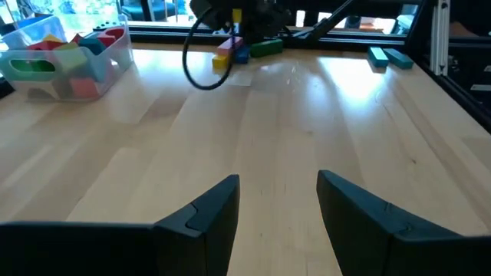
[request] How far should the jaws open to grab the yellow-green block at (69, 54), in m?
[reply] 0.033 m.
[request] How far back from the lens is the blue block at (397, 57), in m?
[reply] 0.484 m.
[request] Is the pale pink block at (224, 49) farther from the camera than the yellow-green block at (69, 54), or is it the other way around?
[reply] The pale pink block.
